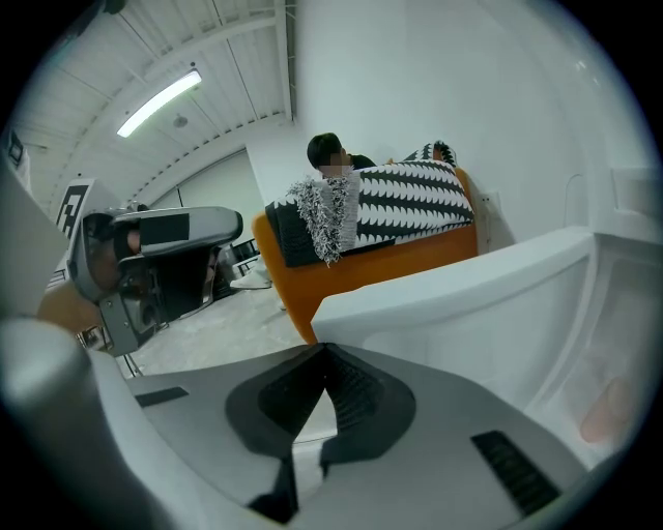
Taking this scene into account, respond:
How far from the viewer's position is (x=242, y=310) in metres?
1.444

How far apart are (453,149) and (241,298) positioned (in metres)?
2.323

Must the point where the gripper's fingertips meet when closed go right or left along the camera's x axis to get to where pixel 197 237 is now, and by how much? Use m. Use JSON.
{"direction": "left", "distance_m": 0.088}

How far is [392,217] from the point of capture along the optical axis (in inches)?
12.10

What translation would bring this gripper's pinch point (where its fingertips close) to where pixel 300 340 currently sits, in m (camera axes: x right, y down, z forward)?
(-0.127, 0.300, 0.605)

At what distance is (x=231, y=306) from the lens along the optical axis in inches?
66.76

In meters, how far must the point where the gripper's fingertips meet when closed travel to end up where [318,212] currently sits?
0.247

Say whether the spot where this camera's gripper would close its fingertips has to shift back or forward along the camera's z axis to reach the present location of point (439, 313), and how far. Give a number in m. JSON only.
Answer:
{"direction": "back", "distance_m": 0.018}

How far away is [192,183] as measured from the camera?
2384 millimetres

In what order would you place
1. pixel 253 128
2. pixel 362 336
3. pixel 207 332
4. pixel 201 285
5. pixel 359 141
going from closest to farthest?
pixel 362 336 → pixel 201 285 → pixel 359 141 → pixel 207 332 → pixel 253 128

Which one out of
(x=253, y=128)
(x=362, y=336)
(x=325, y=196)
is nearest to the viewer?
(x=362, y=336)

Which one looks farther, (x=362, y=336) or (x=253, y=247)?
(x=253, y=247)

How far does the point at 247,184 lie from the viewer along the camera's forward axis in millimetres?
2523

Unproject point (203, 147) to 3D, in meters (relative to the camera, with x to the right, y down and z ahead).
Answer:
(-2.441, -2.347, 2.106)

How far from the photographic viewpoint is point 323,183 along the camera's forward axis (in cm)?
31.2

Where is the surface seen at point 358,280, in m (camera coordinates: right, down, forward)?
(0.075, 0.031, 0.379)

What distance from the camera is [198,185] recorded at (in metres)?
2.412

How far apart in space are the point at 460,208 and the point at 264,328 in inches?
44.01

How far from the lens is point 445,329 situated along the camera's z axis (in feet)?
0.290

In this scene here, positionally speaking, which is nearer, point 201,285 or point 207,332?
point 201,285

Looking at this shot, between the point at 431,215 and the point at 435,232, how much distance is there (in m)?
0.053

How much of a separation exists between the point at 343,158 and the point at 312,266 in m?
0.704

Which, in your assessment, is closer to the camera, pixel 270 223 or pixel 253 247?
pixel 270 223

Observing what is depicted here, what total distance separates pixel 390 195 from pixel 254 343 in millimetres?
958

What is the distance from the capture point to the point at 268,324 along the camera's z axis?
0.976 m

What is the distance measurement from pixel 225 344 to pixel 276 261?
3.101 ft

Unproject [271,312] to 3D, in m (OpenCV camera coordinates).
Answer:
(-0.441, 0.349, 1.155)
